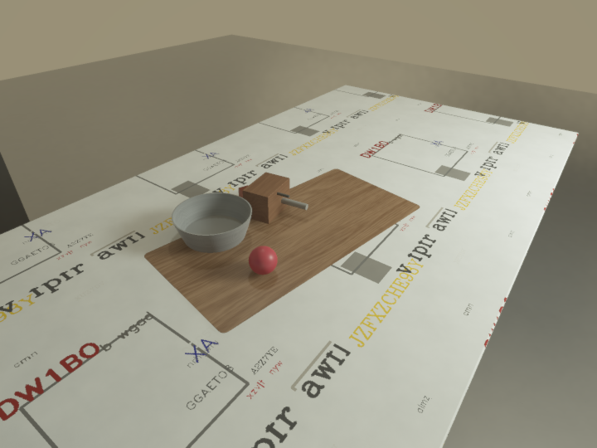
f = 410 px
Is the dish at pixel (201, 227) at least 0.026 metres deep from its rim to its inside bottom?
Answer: yep
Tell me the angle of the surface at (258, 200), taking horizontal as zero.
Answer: 90°
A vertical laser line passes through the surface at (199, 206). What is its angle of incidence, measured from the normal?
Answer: 73°
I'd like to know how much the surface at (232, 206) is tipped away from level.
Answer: 73°
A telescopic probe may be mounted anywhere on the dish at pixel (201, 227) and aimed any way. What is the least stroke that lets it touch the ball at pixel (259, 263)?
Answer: 0.047 metres
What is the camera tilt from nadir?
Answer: 56°
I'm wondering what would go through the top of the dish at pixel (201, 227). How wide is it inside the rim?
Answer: 0.126 metres
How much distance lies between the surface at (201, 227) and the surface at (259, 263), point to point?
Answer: 0.170 metres
